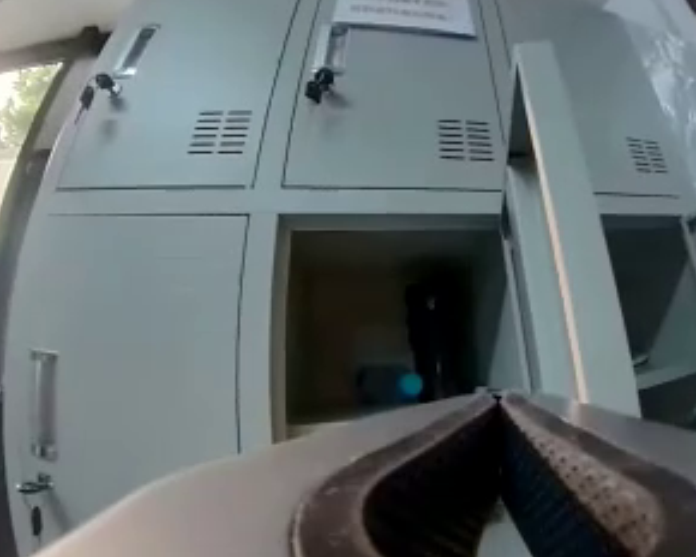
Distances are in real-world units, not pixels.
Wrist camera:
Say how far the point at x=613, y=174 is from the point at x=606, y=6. 146.6 centimeters
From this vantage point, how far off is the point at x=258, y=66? 44.6 centimeters
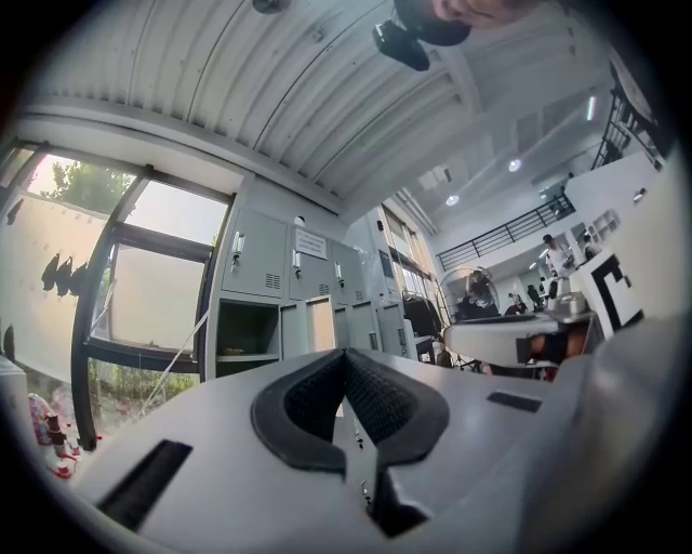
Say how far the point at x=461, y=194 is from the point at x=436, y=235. 190.5 centimeters
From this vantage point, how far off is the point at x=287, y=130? 115.4 centimeters
